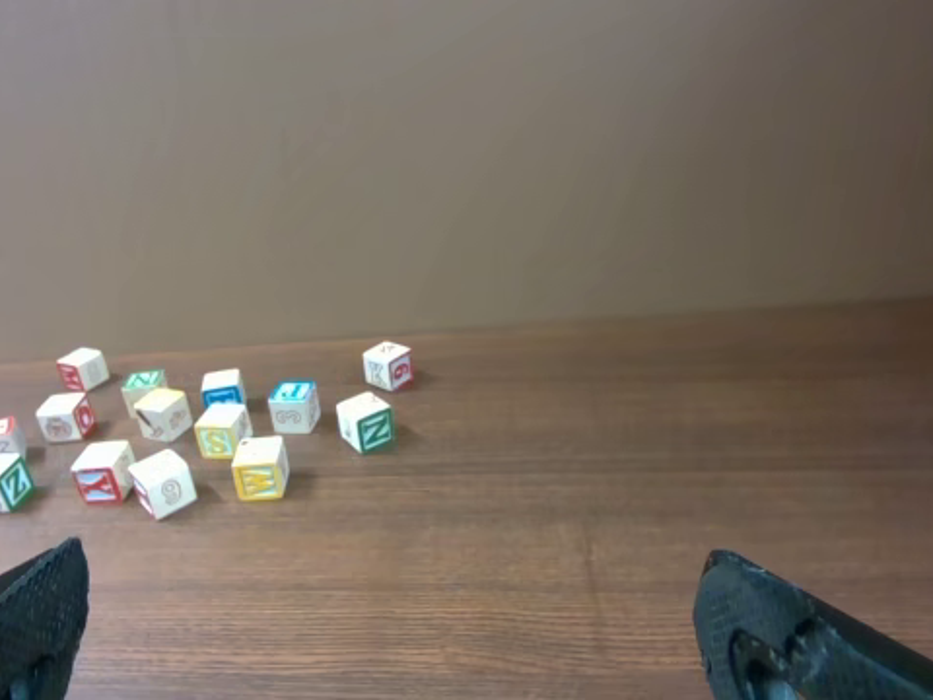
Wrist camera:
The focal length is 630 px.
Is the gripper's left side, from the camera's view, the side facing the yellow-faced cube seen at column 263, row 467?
Yes

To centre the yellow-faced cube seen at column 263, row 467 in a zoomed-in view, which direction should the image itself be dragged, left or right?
Right

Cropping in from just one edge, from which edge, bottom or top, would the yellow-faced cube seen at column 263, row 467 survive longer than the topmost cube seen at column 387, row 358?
Top

